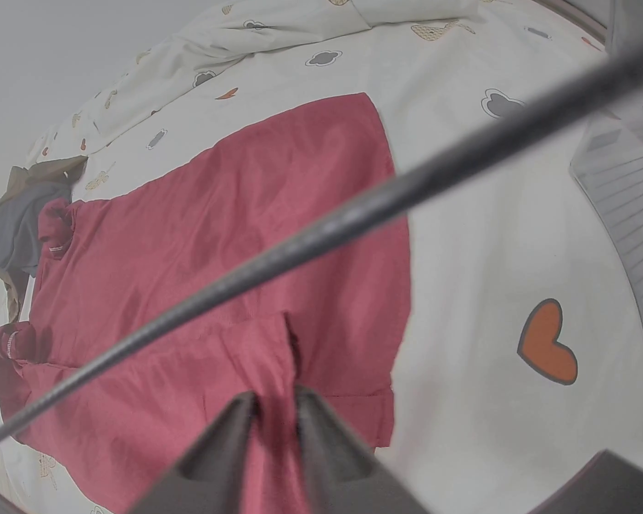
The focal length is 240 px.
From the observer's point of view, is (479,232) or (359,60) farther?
(359,60)

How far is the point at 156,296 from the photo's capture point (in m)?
0.16

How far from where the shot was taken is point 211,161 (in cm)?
20.7

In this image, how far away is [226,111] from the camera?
0.26 metres

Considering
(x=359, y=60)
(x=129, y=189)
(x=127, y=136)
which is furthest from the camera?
(x=127, y=136)

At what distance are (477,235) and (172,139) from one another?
1.230ft

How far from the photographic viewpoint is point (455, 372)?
0.10 m

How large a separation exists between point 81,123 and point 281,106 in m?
0.87

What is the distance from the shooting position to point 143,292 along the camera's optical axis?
0.16 metres

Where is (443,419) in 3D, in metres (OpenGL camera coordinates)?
(0.061, -0.075, -0.095)

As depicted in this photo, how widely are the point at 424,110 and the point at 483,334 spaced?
169mm

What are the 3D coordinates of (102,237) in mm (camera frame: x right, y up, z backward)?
(-273, 30, -221)

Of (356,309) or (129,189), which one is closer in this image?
(356,309)

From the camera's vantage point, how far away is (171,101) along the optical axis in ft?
1.19

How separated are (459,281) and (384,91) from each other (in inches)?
7.08

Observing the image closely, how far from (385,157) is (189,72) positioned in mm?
430

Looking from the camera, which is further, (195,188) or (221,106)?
(221,106)

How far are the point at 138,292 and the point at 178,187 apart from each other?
0.11m

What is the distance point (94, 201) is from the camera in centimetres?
23.7

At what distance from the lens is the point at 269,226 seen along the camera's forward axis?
0.502 ft

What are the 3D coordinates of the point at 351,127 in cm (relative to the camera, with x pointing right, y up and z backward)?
(2.5, 9.6, -16.8)

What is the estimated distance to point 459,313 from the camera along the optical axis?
114 millimetres

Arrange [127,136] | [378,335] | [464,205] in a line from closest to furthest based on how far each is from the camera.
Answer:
[378,335], [464,205], [127,136]
